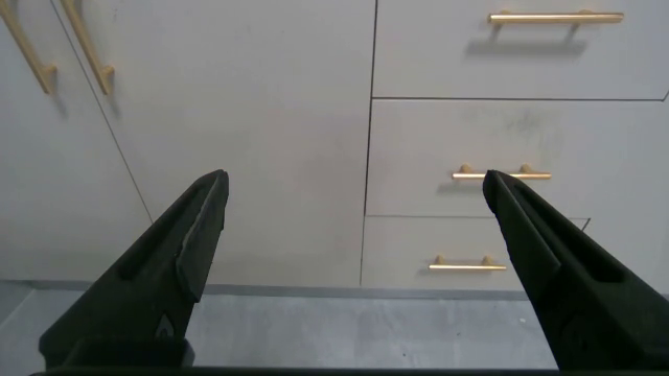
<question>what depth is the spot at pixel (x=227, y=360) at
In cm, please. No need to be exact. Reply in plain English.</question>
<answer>The distance from the camera to the spot at pixel (x=227, y=360) is 71 cm.</answer>
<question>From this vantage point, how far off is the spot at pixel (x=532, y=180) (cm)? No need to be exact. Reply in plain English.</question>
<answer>The camera sees the spot at pixel (x=532, y=180) at a depth of 52 cm.</answer>
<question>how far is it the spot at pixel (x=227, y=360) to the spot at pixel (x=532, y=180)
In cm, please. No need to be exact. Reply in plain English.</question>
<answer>The 3D distance between the spot at pixel (x=227, y=360) and the spot at pixel (x=532, y=180) comes to 67 cm.</answer>
